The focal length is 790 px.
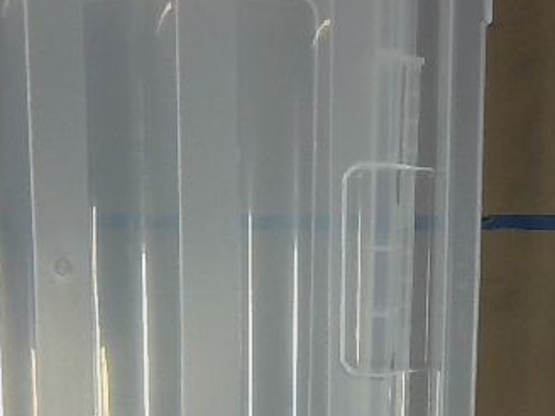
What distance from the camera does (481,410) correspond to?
1.597 feet

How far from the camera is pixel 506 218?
482mm

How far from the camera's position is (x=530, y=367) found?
48.3 cm

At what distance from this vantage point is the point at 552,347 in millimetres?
481

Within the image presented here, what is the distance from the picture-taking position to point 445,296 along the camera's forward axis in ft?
1.03

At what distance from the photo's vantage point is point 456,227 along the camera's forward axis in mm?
314

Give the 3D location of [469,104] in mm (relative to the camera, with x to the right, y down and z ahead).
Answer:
(76, -41, 313)

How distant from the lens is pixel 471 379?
0.32 m

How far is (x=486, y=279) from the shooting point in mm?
484

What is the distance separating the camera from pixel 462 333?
0.32 metres
